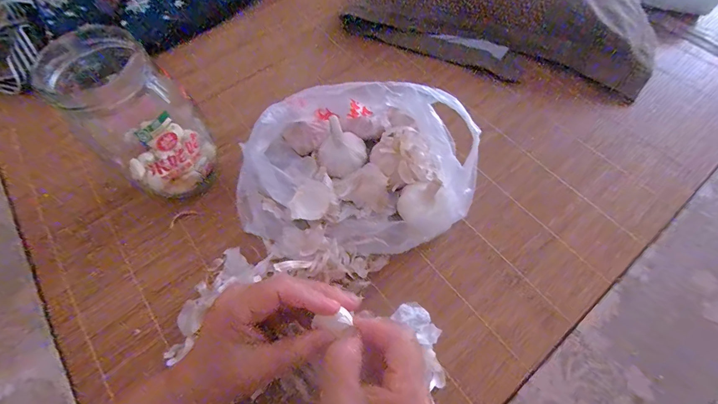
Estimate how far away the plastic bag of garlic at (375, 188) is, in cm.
32.6
